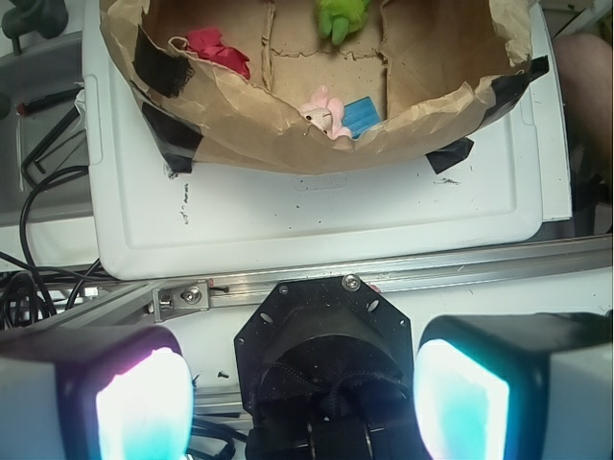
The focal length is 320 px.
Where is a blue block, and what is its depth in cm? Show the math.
Position in the image: (361, 117)
Endpoints: (345, 125), (376, 109)
Apparent size = sqrt((376 - 345)**2 + (125 - 109)**2) = 35 px
Real size ~ 3.1 cm
Depth = focal length * real size / apparent size = 320 * 3.1 / 35 = 28.3 cm
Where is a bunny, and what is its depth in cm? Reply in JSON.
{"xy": [324, 113], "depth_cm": 26.7}
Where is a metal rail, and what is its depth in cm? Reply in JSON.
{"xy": [432, 274], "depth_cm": 27.5}
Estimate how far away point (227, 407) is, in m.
0.268
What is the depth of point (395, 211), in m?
0.278
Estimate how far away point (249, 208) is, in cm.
27.6
